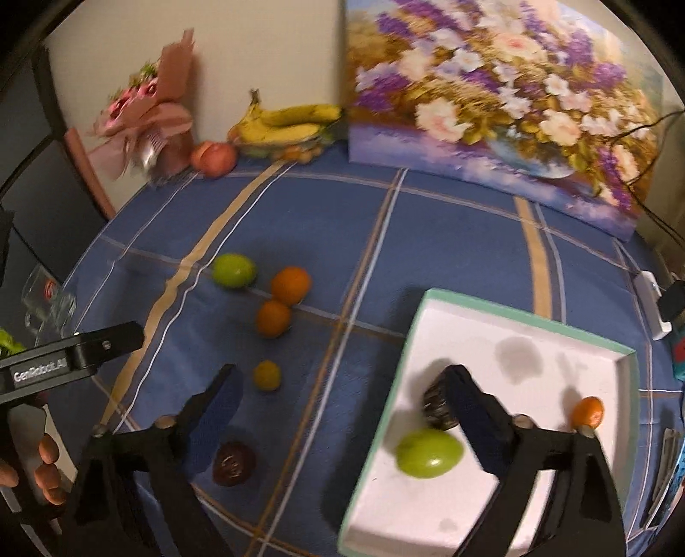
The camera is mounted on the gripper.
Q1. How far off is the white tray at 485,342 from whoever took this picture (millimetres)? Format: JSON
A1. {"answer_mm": 216}

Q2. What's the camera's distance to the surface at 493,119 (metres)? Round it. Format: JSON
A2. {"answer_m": 0.28}

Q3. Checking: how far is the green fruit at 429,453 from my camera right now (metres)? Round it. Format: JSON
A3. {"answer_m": 0.14}

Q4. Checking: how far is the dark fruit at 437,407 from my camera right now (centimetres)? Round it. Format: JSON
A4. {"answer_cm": 16}

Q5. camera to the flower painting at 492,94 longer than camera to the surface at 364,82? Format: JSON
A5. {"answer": false}

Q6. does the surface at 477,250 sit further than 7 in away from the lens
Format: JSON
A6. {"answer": true}

